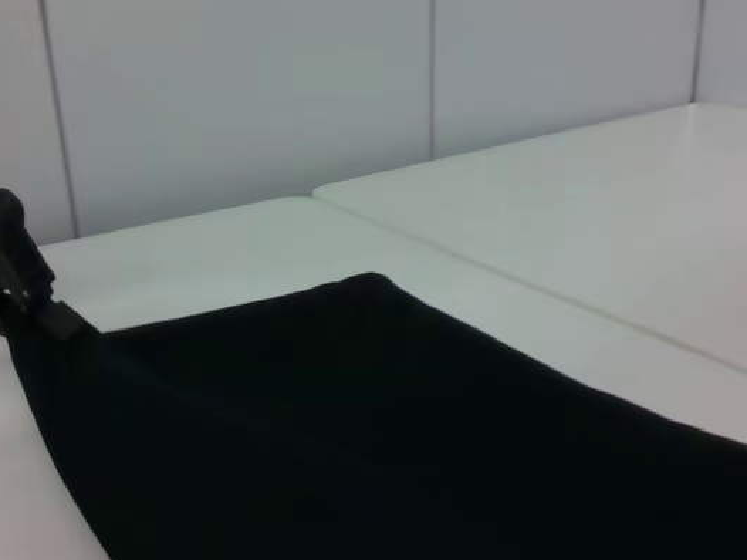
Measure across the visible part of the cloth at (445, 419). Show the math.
Physical span ≈ 30.9 cm
Edge pixels: (37, 421), (667, 419)
Span in pixels = √((667 − 37)² + (421 − 419)²) = 630 px
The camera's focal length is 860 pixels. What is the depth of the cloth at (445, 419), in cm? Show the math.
Distance = focal length × physical span ÷ span in pixels = 860 × 30.9 ÷ 630 = 42.2 cm
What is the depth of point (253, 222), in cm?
76.4
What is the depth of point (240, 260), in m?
0.668
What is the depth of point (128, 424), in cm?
42.2
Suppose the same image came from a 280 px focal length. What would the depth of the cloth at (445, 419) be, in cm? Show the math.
Distance = focal length × physical span ÷ span in pixels = 280 × 30.9 ÷ 630 = 13.7 cm
